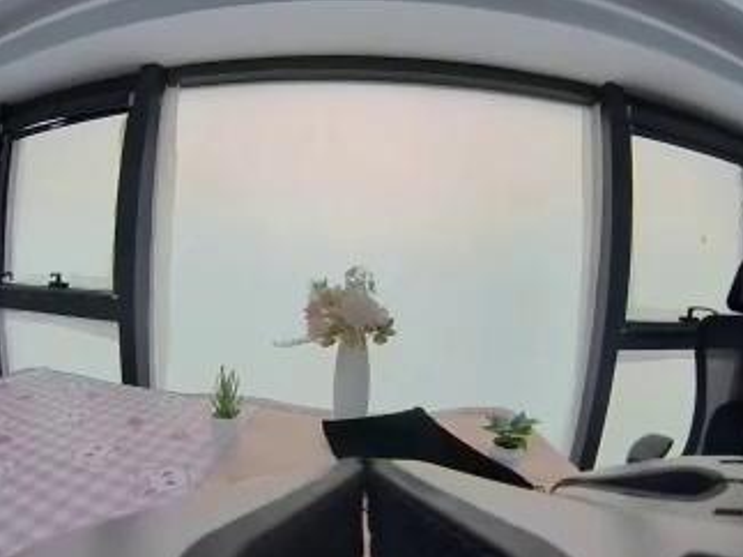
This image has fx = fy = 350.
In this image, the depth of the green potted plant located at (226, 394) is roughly 24.5 inches.
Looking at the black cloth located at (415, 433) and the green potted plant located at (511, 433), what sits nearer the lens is the green potted plant.
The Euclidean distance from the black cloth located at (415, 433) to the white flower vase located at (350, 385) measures 6.5 inches.
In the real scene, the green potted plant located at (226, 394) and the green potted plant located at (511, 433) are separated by 20.8 inches, point to point.
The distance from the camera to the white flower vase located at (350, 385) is 26.8 inches.
